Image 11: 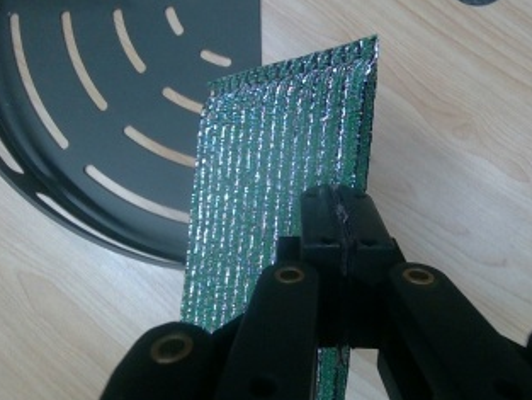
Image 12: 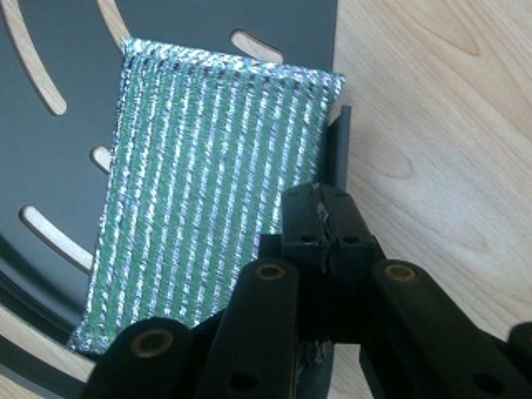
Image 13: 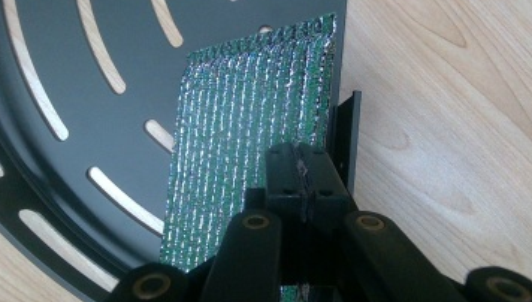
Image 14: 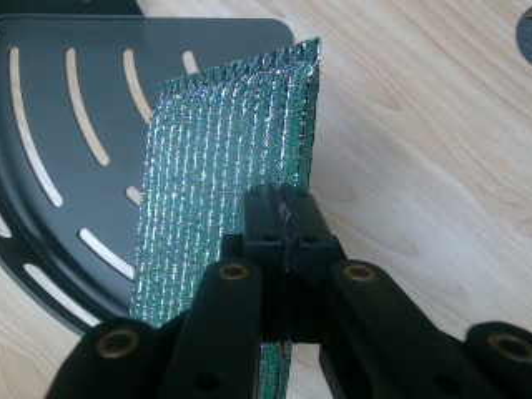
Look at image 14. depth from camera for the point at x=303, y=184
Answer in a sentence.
In camera coordinates, the point at x=303, y=184 has a depth of 4.8 inches.
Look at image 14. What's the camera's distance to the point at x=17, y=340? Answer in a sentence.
The camera is separated from the point at x=17, y=340 by 8.4 inches.
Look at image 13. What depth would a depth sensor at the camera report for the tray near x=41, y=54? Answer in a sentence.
The scene depth at the tray near x=41, y=54 is 6.9 inches.
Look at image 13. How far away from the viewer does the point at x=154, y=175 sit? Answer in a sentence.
The camera is separated from the point at x=154, y=175 by 6.9 inches.
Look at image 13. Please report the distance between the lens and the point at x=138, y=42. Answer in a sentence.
The estimated depth of the point at x=138, y=42 from the camera is 7.0 inches.
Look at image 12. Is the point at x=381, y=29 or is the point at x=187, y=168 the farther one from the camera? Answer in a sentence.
From the camera's viewpoint, the farther of the point at x=381, y=29 and the point at x=187, y=168 is the point at x=381, y=29.
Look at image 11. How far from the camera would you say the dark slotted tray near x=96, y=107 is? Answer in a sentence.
Measured from the camera, the dark slotted tray near x=96, y=107 is 11.3 inches away.
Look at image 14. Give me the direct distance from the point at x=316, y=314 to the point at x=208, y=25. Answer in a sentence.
The point at x=208, y=25 lies at a distance from the point at x=316, y=314 of about 8.6 inches.
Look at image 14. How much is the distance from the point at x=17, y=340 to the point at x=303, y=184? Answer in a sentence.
Taking depth into account, the point at x=17, y=340 and the point at x=303, y=184 are 8.4 inches apart.
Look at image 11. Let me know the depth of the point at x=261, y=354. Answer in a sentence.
The camera is separated from the point at x=261, y=354 by 2.1 inches.
